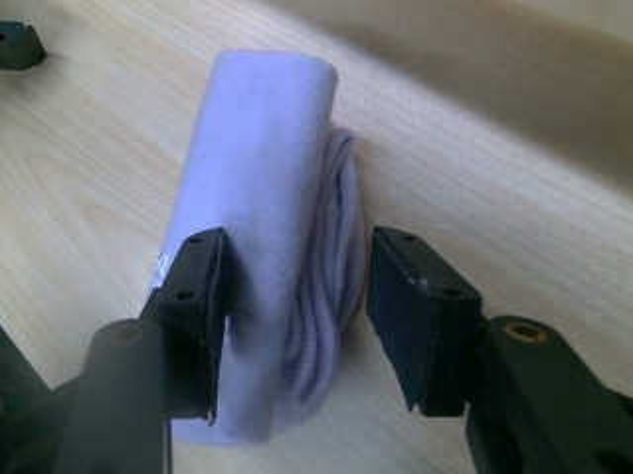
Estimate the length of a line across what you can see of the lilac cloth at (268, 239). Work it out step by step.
Actual size: about 8.7 cm
Opposite edges: (213, 443), (318, 60)
Size in pixels = sqrt((318 - 213)^2 + (443 - 60)^2) = 397 px
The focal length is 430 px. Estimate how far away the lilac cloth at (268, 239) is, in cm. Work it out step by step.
Depth = focal length * actual size / size in pixels = 430 * 8.7 / 397 = 9.4 cm
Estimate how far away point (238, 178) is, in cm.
10.3
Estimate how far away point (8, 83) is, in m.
0.183
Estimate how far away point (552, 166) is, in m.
0.097
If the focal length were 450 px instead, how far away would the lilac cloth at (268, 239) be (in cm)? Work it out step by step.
Depth = focal length * actual size / size in pixels = 450 * 8.7 / 397 = 9.9 cm
